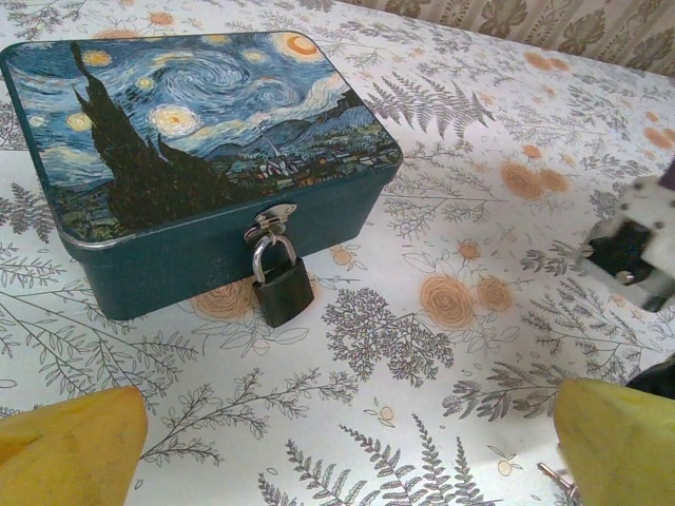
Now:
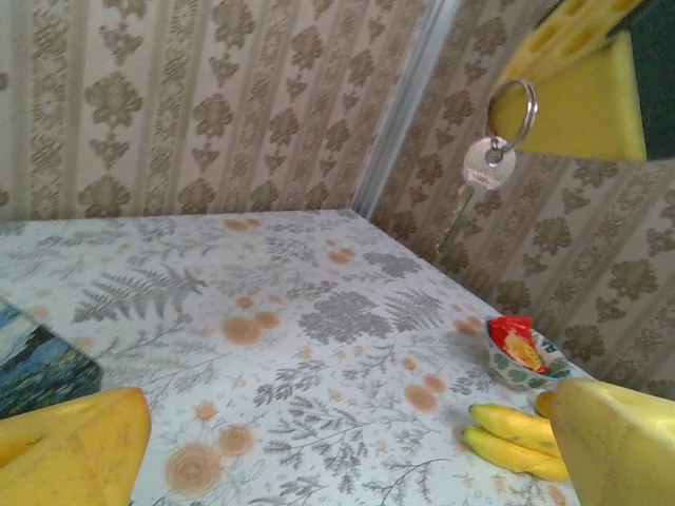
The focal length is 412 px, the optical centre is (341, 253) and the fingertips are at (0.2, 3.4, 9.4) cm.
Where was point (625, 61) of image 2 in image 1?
out of view
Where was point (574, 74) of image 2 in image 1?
out of view
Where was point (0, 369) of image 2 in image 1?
[316, 118]
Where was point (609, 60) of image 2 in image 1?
out of view
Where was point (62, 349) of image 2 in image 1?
[369, 120]
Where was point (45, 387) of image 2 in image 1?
[351, 151]
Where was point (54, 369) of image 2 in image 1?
[360, 136]
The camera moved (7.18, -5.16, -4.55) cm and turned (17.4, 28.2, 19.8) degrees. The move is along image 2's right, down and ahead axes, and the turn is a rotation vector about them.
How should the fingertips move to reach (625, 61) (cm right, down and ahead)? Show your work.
In image 1: out of view, so can't triangulate
Depth ~ 9.8 cm
Right of the camera = (x - centre x) * depth / focal length = (625 - 341) * 9.8 / 412 = 6.8 cm
Down from the camera = (y - centre y) * depth / focal length = (61 - 253) * 9.8 / 412 = -4.6 cm
From the fingertips = (right, down, depth) - fingertips = (6.8, -4.6, 9.8) - (0.2, 3.4, 9.4) = (6.6, -8.0, 0.4) cm
Between the fingers? no
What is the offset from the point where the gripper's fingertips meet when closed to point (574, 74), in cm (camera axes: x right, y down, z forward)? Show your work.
In image 1: out of view, so can't triangulate
Depth ~ 10.4 cm
Right of the camera = (x - centre x) * depth / focal length = (574 - 341) * 10.4 / 412 = 5.9 cm
Down from the camera = (y - centre y) * depth / focal length = (74 - 253) * 10.4 / 412 = -4.5 cm
From the fingertips = (right, down, depth) - fingertips = (5.9, -4.5, 10.4) - (0.2, 3.4, 9.4) = (5.7, -7.9, 1.0) cm
Between the fingers? no
